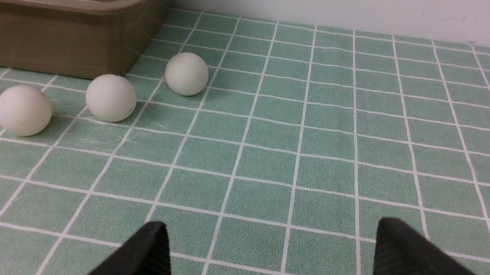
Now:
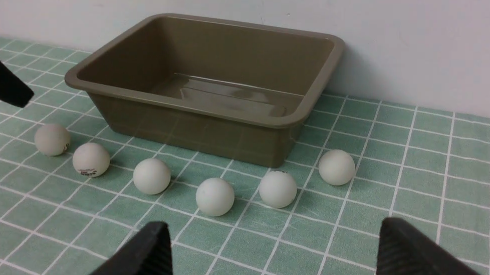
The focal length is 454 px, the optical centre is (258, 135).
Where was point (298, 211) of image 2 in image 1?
[140, 124]
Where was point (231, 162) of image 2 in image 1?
[54, 78]
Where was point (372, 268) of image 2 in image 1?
[227, 175]
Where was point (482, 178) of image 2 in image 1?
[345, 82]
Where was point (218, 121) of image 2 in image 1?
[25, 15]
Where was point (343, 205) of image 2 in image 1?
[196, 115]
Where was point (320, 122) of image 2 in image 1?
[172, 37]
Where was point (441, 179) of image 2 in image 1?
[304, 85]
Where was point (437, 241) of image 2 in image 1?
[300, 142]
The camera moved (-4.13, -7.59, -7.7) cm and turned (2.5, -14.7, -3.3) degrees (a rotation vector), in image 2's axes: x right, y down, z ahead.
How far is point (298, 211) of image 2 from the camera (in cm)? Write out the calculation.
In image 1: (140, 124)
Lens distortion: small
With the camera's turn undone = (140, 124) rotated by (-2.5, 14.7, 3.3) degrees = (259, 141)
Shift in y = 141 - 211 = -70 px
Pixels from centre = 141 - 135 = 6 px
Depth = (focal length * move down - pixels from centre * move ahead) / shift = (454 * (-7.59) - 6 * (-7.7)) / (-70) = (-3445.86 - (-46.2)) / (-70) = -3399.66 / (-70) = 48.6 cm
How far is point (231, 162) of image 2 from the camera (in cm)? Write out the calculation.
In image 1: (54, 78)
Lens distortion: small
With the camera's turn undone = (54, 78) rotated by (-2.5, 14.7, 3.3) degrees = (185, 94)
Shift in y = 94 - 162 = -68 px
Pixels from centre = 94 - 135 = -41 px
Depth = (focal length * move down - pixels from centre * move ahead) / shift = (454 * (-7.59) - (-41) * (-7.7)) / (-68) = (-3445.86 - 315.7) / (-68) = -3761.56 / (-68) = 55.3 cm
